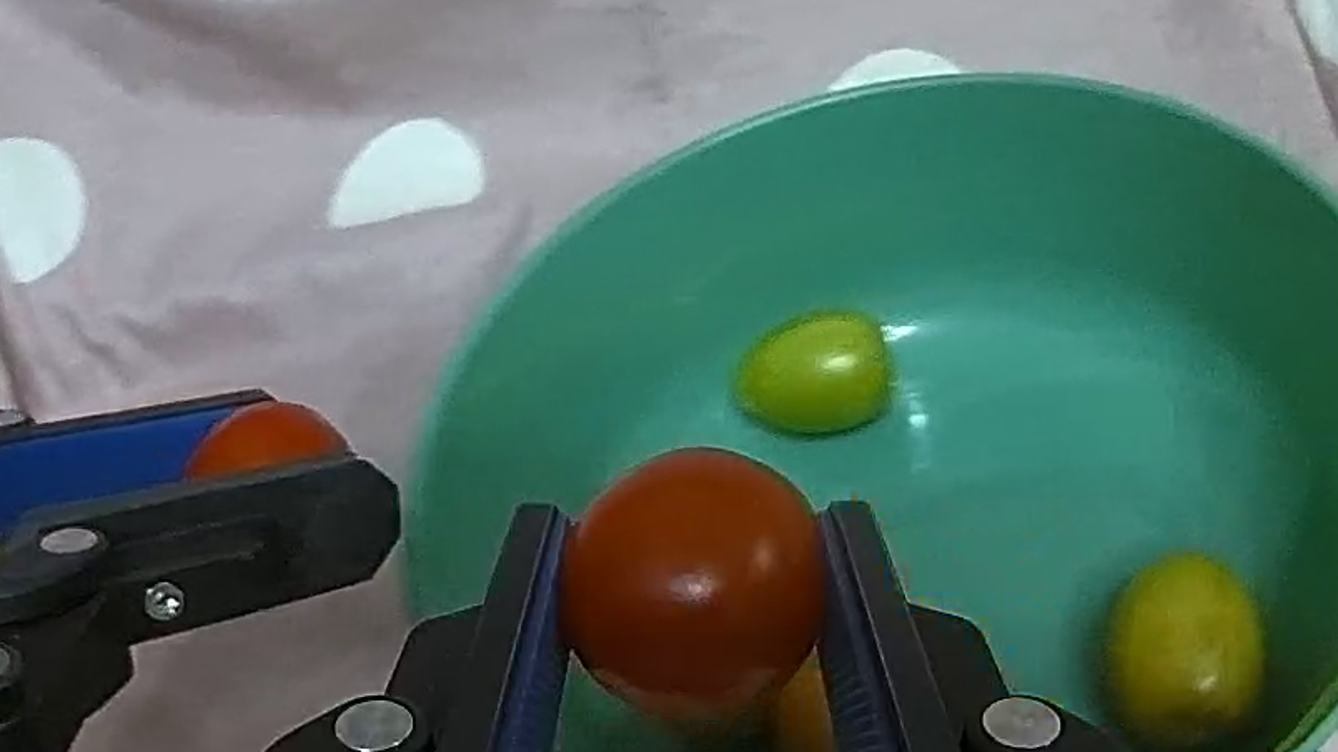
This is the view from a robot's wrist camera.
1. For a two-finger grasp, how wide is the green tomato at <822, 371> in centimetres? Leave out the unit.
4.3
